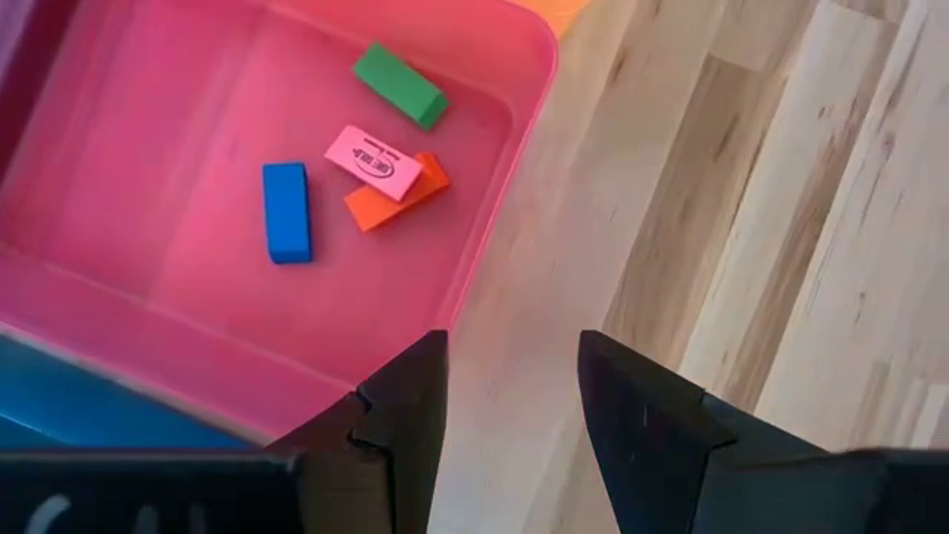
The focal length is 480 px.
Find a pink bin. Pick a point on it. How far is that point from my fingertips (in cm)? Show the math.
Where the fingertips would meet: at (522, 355), depth ≈ 11.0 cm
Pink bin: at (180, 313), depth ≈ 24.4 cm
Ahead = object depth - fingertip depth = 24.4 - 11.0 = 13.4 cm
Right of the fingertips ≈ -16.3 cm
Down from the fingertips ≈ 0.2 cm
Distance = √(ahead² + right² + down²) = √(13.4² + (-16.3)² + 0.2²) = 21.1 cm
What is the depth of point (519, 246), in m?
0.245
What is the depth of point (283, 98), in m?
0.247
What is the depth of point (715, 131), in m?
0.246
